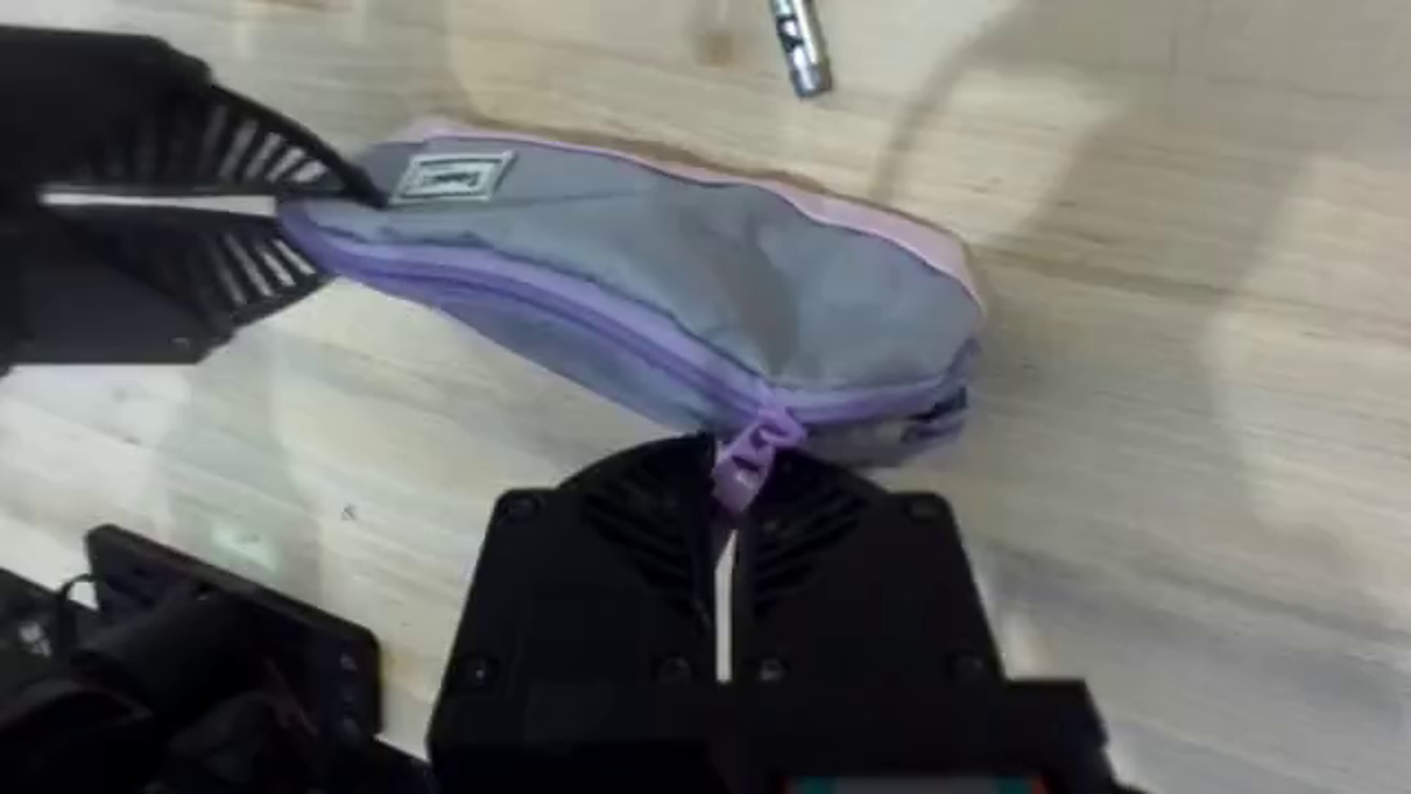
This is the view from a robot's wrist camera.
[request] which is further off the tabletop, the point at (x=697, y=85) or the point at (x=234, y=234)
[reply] The point at (x=234, y=234)
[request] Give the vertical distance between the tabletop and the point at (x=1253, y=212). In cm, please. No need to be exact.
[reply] 0cm
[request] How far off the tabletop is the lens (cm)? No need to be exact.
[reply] 27cm
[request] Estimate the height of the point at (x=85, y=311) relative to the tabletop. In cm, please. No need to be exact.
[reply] 13cm
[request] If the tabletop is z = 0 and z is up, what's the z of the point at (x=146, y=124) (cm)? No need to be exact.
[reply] 11cm
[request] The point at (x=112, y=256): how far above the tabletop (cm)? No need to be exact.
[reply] 12cm
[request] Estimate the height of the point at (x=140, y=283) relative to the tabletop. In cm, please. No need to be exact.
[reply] 12cm
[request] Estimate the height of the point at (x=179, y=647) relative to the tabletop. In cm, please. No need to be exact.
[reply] 5cm
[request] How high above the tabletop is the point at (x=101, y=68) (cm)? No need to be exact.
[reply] 11cm
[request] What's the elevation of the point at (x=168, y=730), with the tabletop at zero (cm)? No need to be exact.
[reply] 7cm
